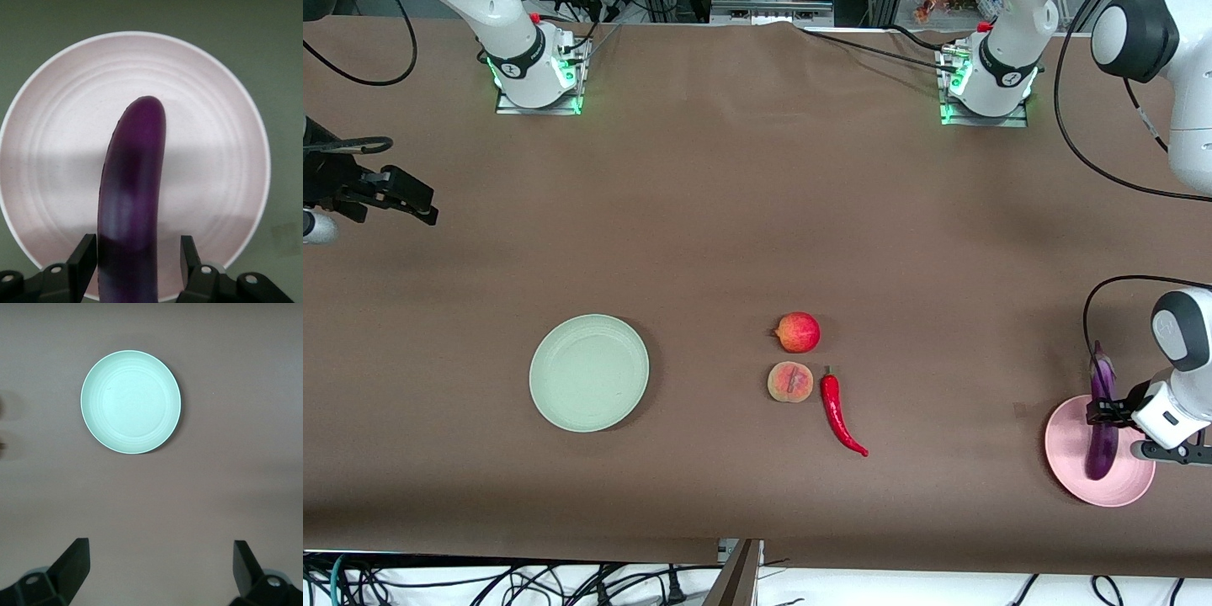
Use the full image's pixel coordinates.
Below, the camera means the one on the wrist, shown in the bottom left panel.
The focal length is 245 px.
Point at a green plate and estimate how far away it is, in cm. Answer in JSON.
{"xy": [131, 401], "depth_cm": 56.6}
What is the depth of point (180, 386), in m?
0.556
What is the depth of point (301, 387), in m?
0.539
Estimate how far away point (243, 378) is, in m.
0.544
